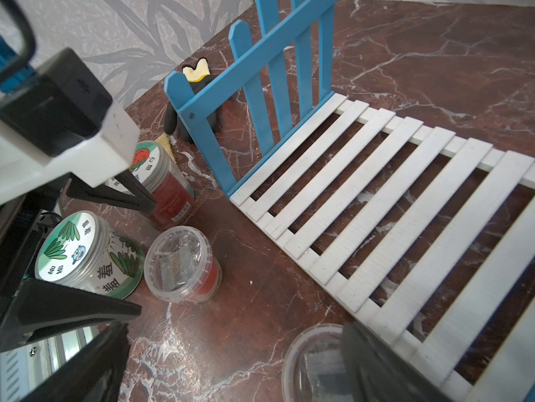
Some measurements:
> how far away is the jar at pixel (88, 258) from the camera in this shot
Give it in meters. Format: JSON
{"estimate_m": 0.234}
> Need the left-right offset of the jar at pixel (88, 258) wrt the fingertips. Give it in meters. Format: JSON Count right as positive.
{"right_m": -0.152}
